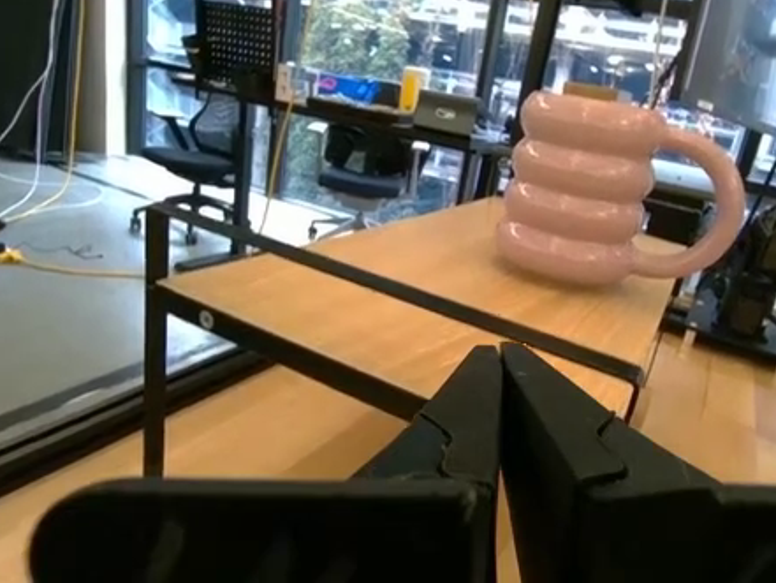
Can you tell me if the purple mug is too wide for a gripper that opens to 200mm? Return a boolean.

false

If we moved the purple mug instead of the camera, which way sideways would it need to go to be horizontally centred in the photo?

left

